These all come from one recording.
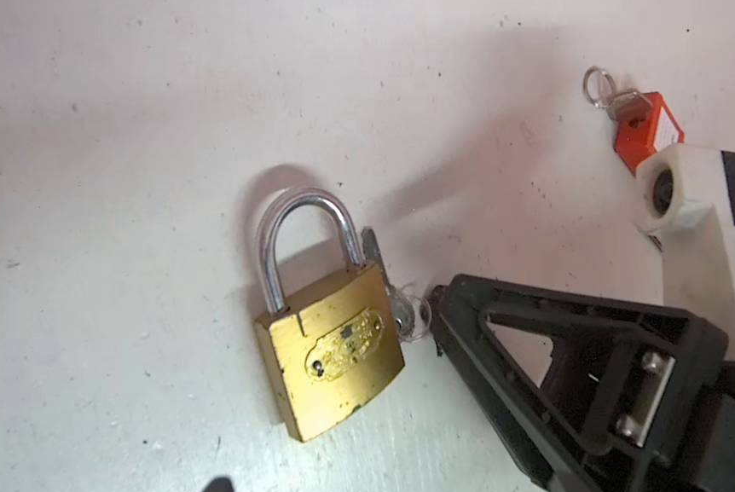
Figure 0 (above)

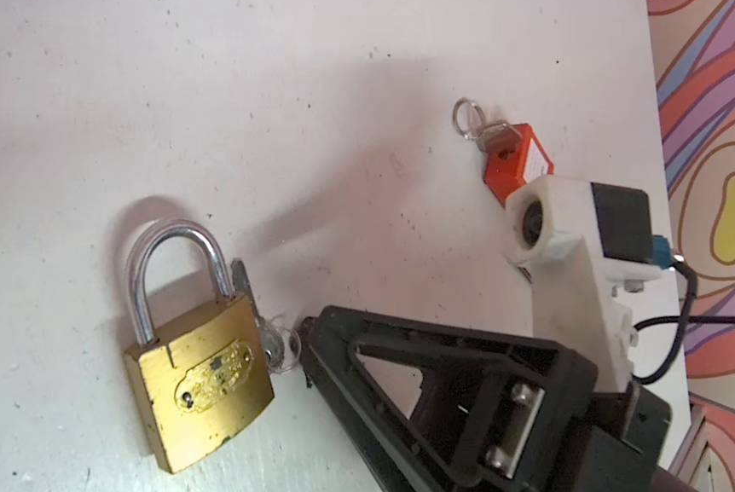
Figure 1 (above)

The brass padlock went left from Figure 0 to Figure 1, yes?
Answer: Yes.
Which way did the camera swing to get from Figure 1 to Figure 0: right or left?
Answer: Left.
